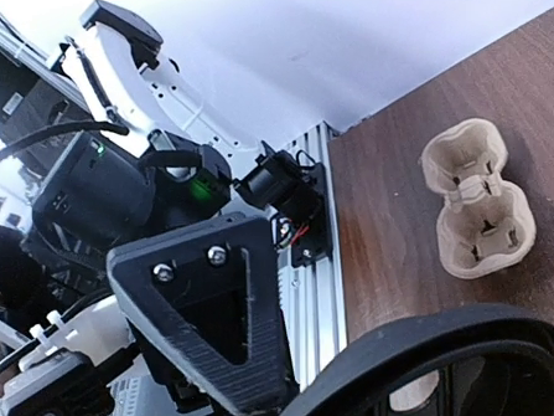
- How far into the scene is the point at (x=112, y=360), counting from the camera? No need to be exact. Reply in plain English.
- The z-distance from the camera to the point at (x=112, y=360) is 18cm.
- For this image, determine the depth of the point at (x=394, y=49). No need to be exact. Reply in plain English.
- From the viewpoint of this photo, the point at (x=394, y=49) is 67cm away.
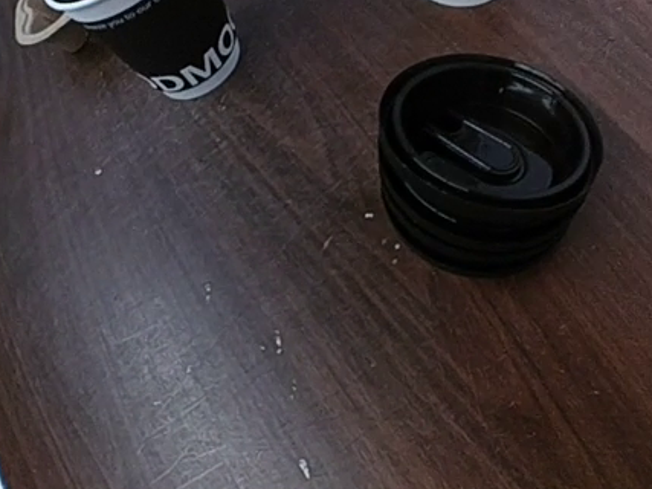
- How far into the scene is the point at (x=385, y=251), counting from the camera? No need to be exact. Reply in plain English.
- The z-distance from the camera to the point at (x=385, y=251) is 25cm.
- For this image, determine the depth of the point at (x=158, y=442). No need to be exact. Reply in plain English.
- From the viewpoint of this photo, the point at (x=158, y=442) is 24cm away.
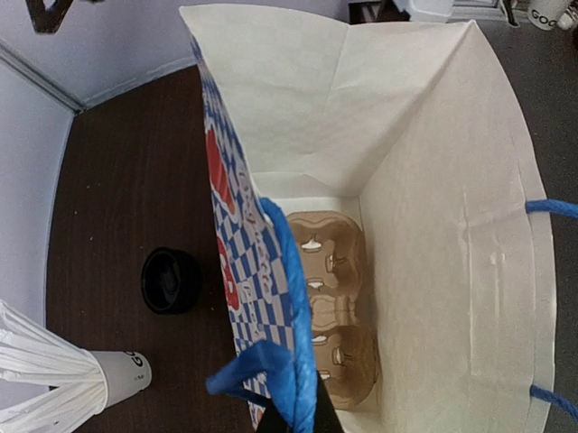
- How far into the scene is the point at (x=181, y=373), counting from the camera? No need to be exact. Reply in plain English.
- The z-distance from the camera to the point at (x=181, y=373) is 38cm.
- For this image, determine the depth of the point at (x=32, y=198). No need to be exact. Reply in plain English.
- From the viewpoint of this photo, the point at (x=32, y=198) is 50cm away.
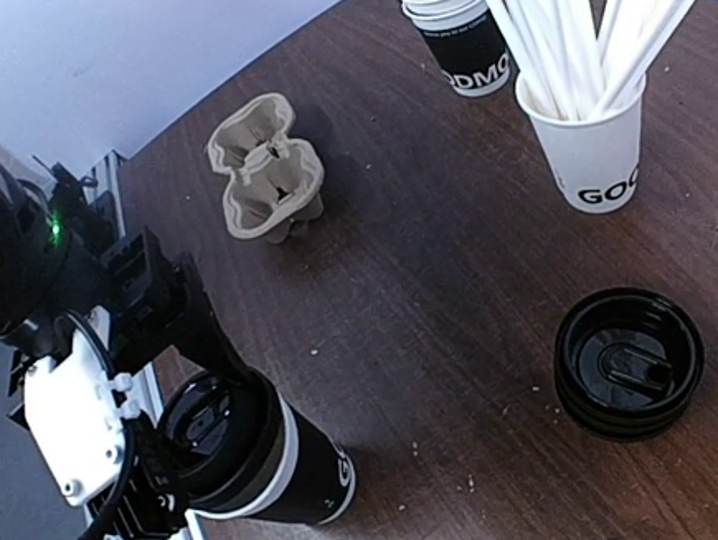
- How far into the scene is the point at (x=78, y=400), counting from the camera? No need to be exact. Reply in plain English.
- The z-distance from the camera to the point at (x=78, y=400) is 20cm.
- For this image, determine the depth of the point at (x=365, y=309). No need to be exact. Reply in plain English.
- From the viewpoint of this photo, the point at (x=365, y=309) is 45cm away.
